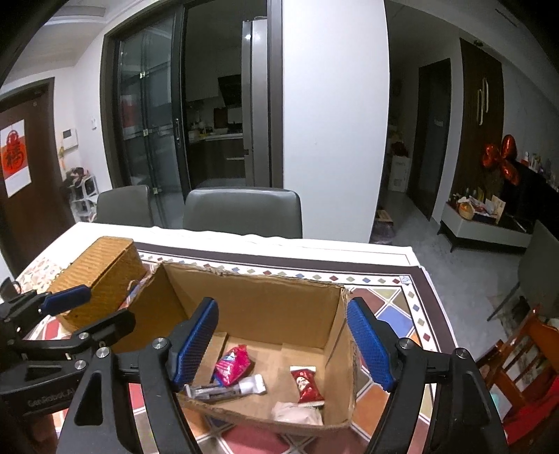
In terms of distance from the camera, does the point at (352, 122) exceed the point at (155, 350)? yes
For the log: distance between the point at (133, 146) and the point at (155, 350)? Roughly 1.939 m in a straight line.
How far from the camera would you say the point at (133, 146) is? 1.356 m, roughly.
